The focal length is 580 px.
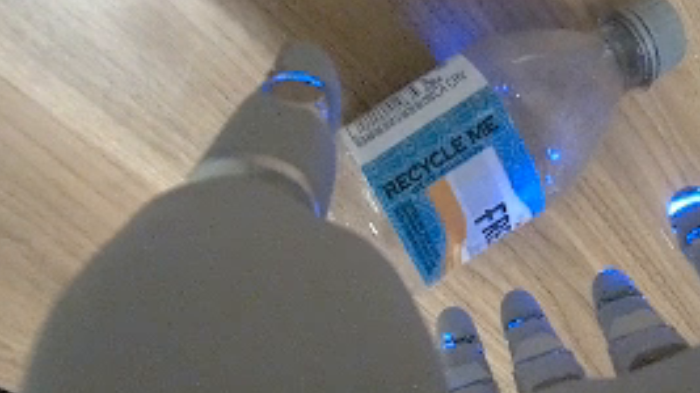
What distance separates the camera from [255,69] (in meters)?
0.227

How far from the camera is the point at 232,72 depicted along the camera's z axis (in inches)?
8.88

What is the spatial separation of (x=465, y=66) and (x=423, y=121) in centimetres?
2.5

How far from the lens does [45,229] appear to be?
234 millimetres

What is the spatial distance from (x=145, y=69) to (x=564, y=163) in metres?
0.154

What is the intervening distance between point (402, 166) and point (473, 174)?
24mm

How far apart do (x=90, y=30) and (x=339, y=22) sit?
0.085m

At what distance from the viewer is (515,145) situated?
191 mm

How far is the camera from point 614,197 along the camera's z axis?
0.291 m

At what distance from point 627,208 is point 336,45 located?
6.95 inches

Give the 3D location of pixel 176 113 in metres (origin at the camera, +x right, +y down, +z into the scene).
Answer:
(-0.063, -0.027, 0.227)

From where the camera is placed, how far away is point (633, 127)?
0.276 metres

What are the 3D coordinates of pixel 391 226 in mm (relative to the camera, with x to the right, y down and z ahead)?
(15, 10, 200)

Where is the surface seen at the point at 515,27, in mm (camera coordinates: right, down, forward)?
(70, -65, 242)

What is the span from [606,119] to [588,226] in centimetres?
9.7

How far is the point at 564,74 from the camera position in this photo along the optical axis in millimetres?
203

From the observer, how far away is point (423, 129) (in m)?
0.193

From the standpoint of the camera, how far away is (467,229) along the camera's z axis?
0.647 feet
